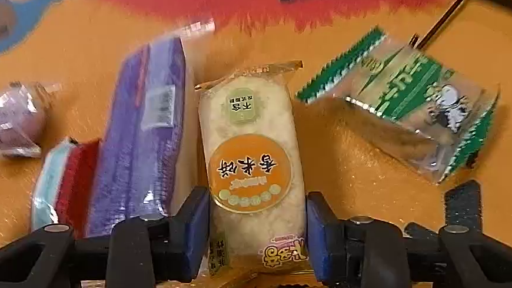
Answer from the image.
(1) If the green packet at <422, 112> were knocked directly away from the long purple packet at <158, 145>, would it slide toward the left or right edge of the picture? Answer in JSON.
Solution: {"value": "right"}
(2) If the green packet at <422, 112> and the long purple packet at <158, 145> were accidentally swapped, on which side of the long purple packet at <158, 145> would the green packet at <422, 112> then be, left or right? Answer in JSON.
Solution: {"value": "left"}
